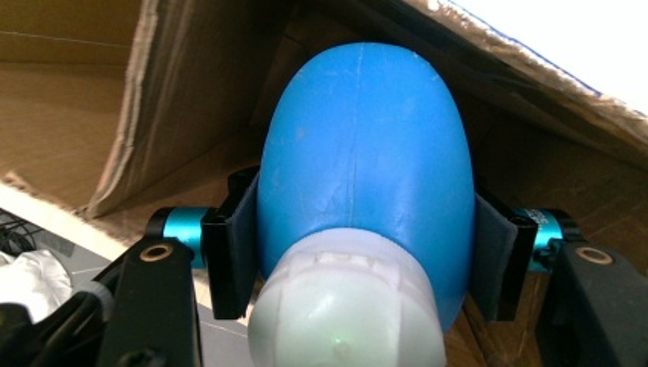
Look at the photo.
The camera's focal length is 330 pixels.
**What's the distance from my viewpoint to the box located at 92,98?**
159 millimeters, roughly.

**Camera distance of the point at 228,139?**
Its depth is about 217 millimeters.

